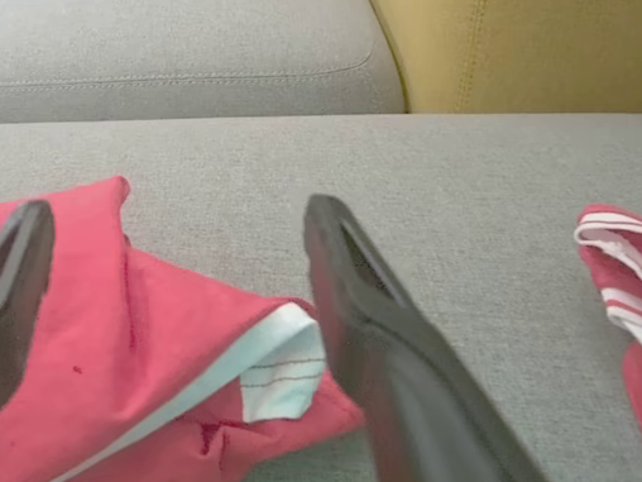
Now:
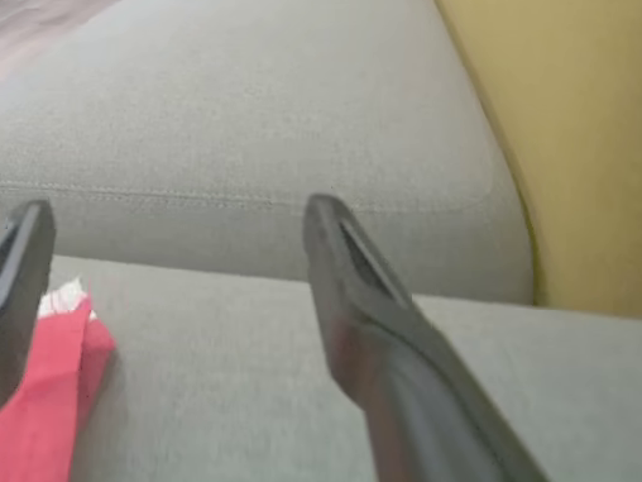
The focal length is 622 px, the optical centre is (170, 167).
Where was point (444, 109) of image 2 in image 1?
[337, 0]
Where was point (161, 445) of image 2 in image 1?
[166, 183]
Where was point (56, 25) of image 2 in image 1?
out of view
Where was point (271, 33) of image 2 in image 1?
out of view
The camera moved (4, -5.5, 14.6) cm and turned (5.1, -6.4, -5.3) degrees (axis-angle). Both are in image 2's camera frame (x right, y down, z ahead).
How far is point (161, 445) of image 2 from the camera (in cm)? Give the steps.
In image 1: (166, 183)
Lens distortion: small
With the camera's turn undone = (166, 183) rotated by (-5.1, 6.4, 5.3) degrees = (232, 242)
Shift in y = 242 − 445 = -203 px
Pixels from centre = 242 − 167 = 75 px
Depth = (focal length × move down − pixels from centre × move ahead) / shift = (622 × (-5.5) − 75 × 14.6) / (-203) = (-3421 − 1095) / (-203) = -4516 / (-203) = 22.2 cm
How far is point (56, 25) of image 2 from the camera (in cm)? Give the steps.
In image 1: out of view, so can't triangulate
Depth by eye ≈ 247.7 cm
